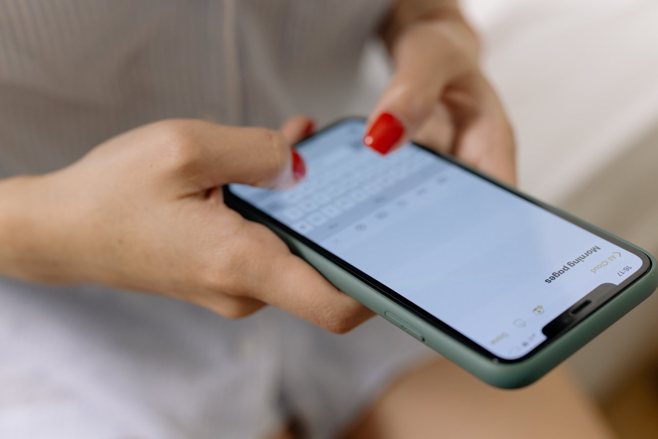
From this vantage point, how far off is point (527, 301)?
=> 10.6 inches.
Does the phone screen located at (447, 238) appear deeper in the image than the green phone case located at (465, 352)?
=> Yep.
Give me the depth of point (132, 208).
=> 11.5 inches.
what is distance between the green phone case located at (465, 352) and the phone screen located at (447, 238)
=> 2.0 inches.
